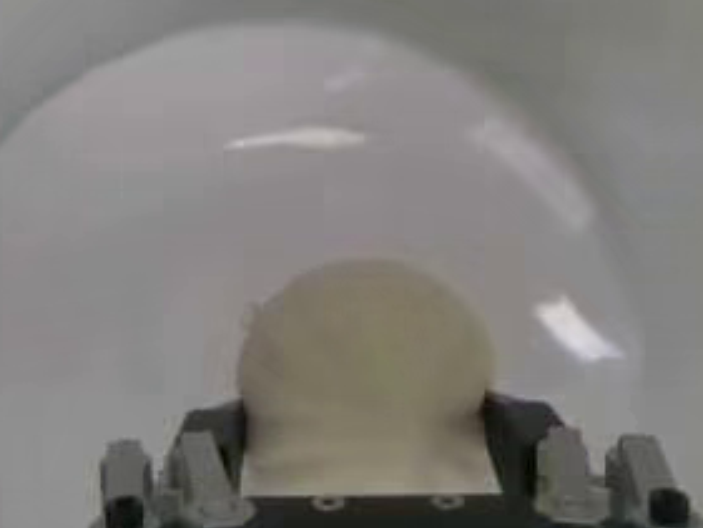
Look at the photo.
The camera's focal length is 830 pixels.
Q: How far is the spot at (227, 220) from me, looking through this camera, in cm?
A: approximately 35.1 cm
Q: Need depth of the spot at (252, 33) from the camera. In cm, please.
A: approximately 34.0 cm
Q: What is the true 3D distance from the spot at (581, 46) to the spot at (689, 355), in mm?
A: approximately 164 mm
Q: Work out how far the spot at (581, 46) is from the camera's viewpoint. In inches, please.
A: approximately 15.9 in
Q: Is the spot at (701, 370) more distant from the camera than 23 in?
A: no
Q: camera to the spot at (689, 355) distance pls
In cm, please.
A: approximately 42.3 cm
